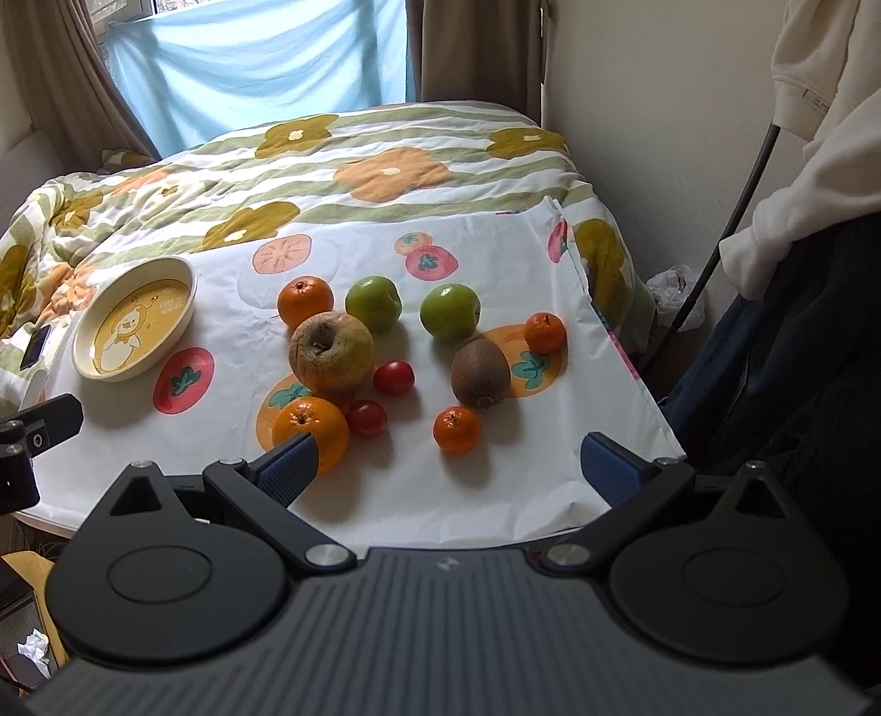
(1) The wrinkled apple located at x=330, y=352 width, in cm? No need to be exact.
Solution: Close to 7 centimeters.
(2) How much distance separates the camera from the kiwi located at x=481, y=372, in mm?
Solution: It's 326 millimeters away.
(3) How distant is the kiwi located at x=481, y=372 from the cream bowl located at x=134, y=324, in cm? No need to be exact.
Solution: Looks like 43 centimeters.
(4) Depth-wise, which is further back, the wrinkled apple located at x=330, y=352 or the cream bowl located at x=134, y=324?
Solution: The cream bowl lies farther out.
